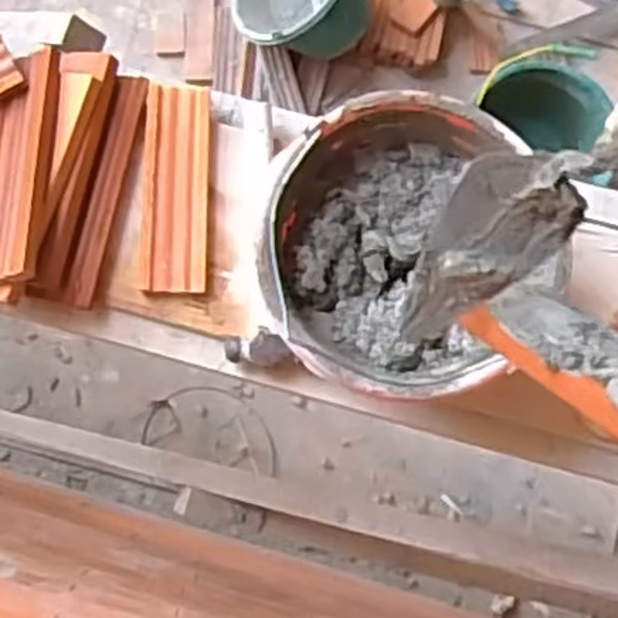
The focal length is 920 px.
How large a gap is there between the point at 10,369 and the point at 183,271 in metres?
1.088

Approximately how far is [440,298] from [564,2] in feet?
5.426

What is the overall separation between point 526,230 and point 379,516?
2.254 ft

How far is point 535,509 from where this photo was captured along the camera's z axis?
6.050ft

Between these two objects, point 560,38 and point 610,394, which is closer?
point 610,394

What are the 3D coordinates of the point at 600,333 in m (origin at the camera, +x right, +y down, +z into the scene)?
(0.163, 0.013, 0.535)

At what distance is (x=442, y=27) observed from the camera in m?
1.893

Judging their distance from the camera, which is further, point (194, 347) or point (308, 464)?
point (308, 464)

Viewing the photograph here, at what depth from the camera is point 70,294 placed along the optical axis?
84.1cm

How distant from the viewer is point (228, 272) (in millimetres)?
873

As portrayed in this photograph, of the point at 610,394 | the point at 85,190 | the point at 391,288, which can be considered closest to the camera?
the point at 610,394

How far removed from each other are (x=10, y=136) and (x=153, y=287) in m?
0.195

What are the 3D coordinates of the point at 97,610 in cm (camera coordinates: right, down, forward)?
(-21.4, 30.2, 93.7)

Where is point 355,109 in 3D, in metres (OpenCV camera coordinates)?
(0.038, -0.163, 0.745)

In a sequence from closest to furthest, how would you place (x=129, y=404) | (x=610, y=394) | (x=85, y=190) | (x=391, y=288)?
(x=610, y=394) → (x=391, y=288) → (x=85, y=190) → (x=129, y=404)

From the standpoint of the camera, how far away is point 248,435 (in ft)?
6.047

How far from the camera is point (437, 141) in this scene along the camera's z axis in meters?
0.798

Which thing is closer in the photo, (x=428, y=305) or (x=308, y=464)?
(x=428, y=305)

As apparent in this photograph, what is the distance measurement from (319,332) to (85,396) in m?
1.147

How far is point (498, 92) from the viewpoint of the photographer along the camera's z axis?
5.802ft

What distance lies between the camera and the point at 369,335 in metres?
0.770

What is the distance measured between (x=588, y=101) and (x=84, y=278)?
49.22 inches

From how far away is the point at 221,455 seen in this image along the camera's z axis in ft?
6.011
